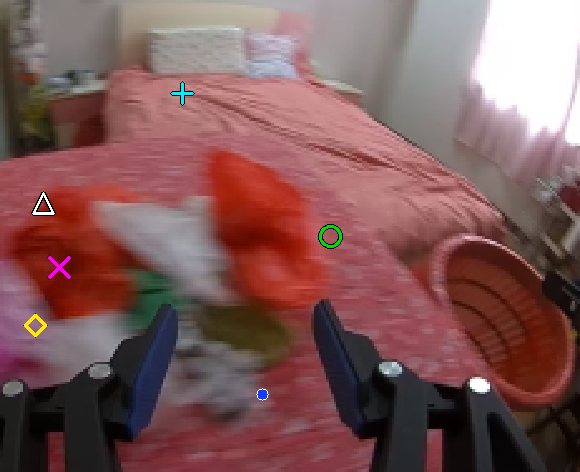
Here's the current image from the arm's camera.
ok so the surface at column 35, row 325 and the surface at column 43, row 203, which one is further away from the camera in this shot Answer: the surface at column 43, row 203
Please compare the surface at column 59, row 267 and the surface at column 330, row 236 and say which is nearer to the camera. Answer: the surface at column 59, row 267
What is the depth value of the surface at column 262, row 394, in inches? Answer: about 7.6 in
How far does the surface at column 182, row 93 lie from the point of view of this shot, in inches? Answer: about 60.4 in
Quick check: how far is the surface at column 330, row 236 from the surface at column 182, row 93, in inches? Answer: about 61.3 in
